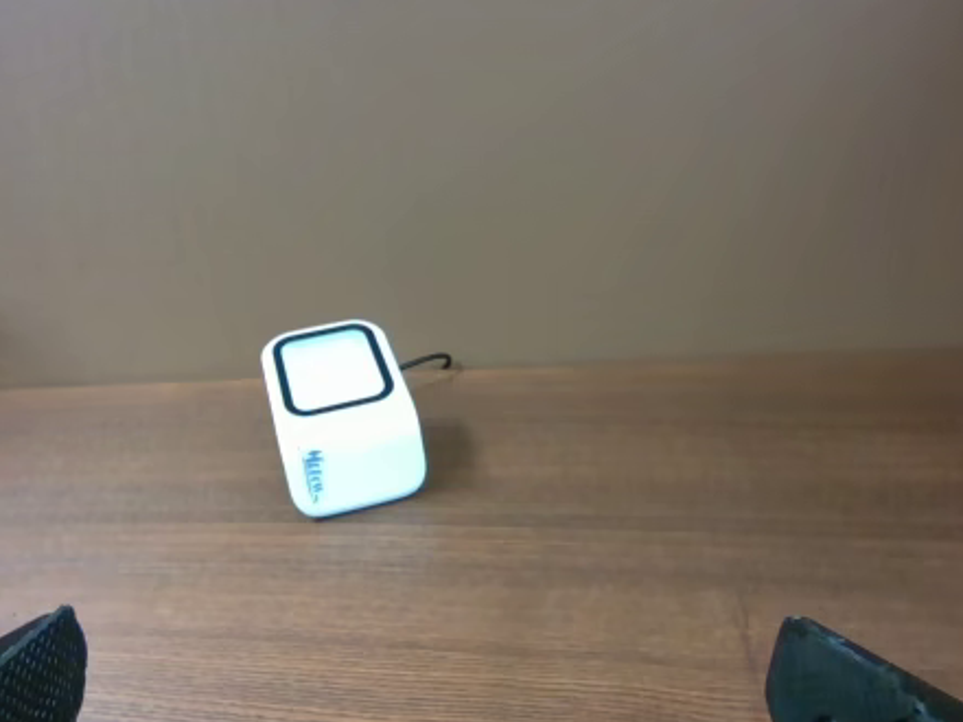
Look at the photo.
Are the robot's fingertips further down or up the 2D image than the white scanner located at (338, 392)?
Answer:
down
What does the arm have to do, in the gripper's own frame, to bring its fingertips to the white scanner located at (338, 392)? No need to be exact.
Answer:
left by 6 centimetres, down by 12 centimetres and forward by 35 centimetres
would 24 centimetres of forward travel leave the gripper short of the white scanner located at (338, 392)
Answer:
yes
